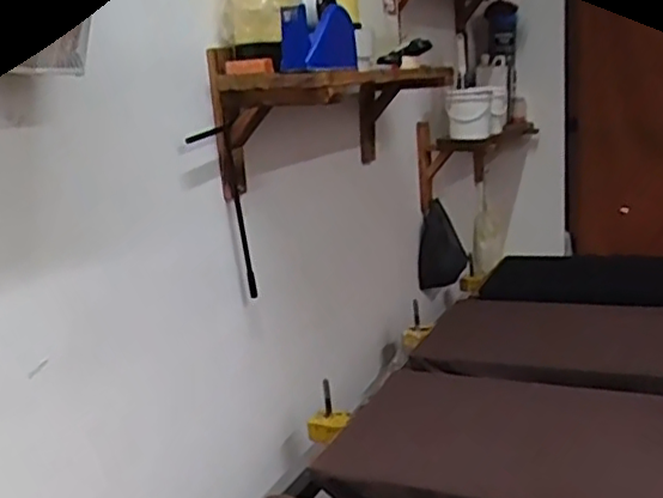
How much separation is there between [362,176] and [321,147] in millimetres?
131

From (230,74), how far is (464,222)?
138.6 centimetres

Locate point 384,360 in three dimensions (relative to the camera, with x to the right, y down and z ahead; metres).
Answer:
(0.135, 0.283, 1.770)

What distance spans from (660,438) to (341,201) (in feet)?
2.777

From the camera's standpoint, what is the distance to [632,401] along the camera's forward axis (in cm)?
127.7

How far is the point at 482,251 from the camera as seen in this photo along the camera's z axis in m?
2.432

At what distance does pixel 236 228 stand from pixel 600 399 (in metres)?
0.736

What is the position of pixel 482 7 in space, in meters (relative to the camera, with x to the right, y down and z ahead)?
(0.480, -0.765, 2.223)

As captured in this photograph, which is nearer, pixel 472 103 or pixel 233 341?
pixel 233 341

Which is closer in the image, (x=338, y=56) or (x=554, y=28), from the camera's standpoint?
(x=338, y=56)

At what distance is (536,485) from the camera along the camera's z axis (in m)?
1.433

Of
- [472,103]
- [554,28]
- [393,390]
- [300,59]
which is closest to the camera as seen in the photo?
[300,59]

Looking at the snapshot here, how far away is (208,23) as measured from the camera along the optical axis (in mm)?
1114

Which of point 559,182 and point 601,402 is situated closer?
point 601,402

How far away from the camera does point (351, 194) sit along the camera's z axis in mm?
1695

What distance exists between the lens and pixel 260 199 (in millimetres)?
1571

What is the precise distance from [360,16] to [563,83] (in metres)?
0.997

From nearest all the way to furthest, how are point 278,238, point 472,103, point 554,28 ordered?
point 278,238 → point 472,103 → point 554,28

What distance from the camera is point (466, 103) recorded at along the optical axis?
1832 millimetres

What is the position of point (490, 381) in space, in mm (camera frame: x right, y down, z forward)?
(310, 258, 1369)

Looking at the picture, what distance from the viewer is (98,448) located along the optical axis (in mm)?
1038

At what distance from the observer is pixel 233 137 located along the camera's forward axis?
114.4 centimetres

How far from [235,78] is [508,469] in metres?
0.943
